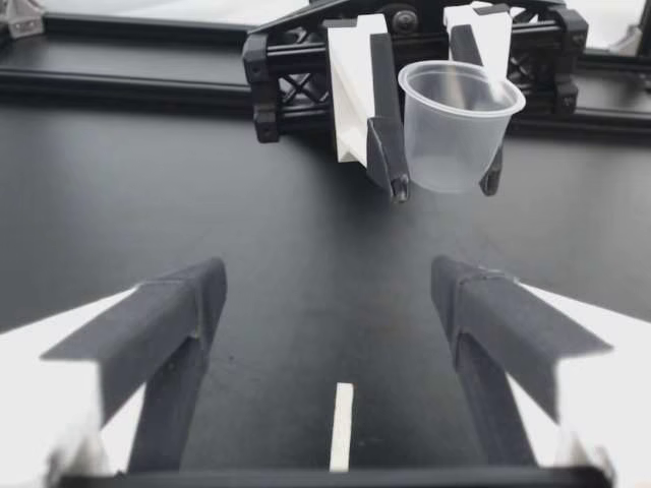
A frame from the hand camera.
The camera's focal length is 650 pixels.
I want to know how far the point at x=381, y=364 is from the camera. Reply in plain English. The scene depth at the point at x=381, y=364 is 37.0 cm.
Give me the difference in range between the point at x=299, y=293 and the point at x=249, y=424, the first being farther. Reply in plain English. The point at x=299, y=293 is farther from the camera than the point at x=249, y=424 by 8.2 cm.
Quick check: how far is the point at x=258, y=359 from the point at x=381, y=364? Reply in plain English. The distance of the point at x=258, y=359 from the point at x=381, y=364 is about 7.0 cm.
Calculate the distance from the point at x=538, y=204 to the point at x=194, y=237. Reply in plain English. A straight line from the point at x=538, y=204 to the point at x=194, y=237 would be 26.3 cm long.
